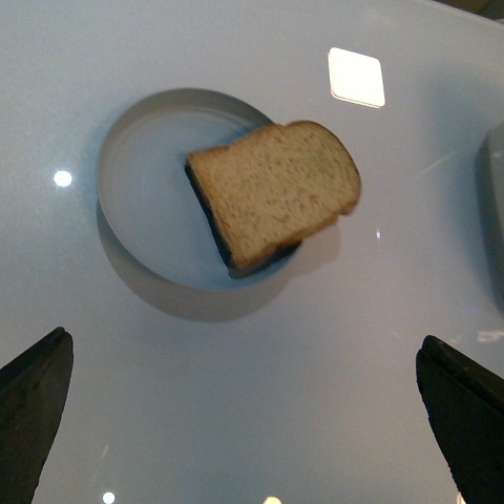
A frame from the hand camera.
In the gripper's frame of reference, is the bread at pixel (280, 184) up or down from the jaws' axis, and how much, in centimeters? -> Move the gripper 6.0 cm down.
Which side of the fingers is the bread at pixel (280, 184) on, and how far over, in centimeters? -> Around 6.0 cm to the right.
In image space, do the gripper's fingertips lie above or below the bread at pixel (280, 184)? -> The gripper's fingertips appear below the bread at pixel (280, 184) in the image.
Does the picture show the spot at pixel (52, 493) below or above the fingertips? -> In the picture, the spot at pixel (52, 493) is below the fingertips.
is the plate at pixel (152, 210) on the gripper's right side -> no
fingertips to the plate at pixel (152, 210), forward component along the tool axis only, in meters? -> 0.260 m more.
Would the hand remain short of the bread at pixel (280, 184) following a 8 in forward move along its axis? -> yes
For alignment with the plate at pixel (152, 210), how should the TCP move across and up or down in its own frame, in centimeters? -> It's 5.3 cm to the left and 7.8 cm down in the gripper's frame.
